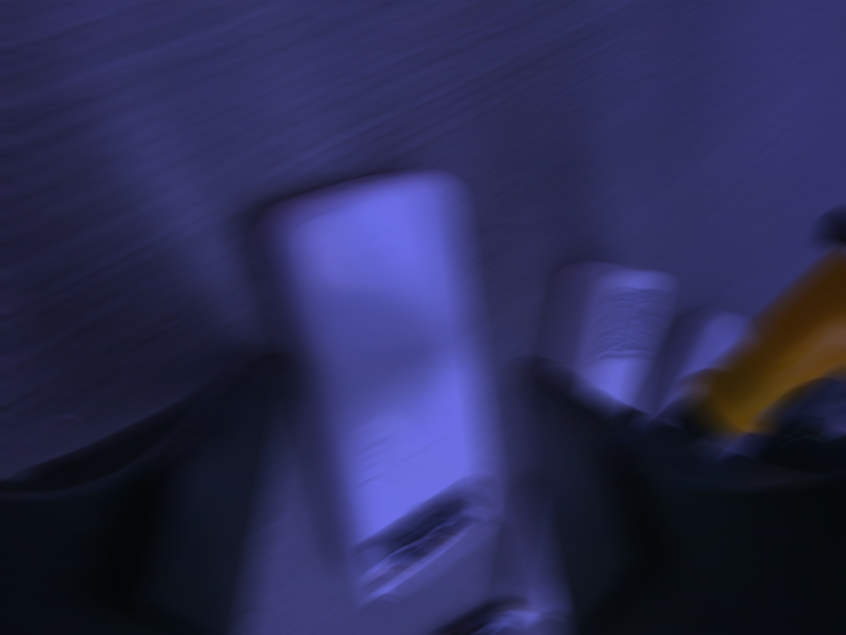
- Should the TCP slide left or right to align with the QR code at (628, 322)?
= right
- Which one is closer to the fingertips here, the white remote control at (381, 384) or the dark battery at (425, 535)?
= white remote control
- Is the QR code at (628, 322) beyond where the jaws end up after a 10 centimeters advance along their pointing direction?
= no
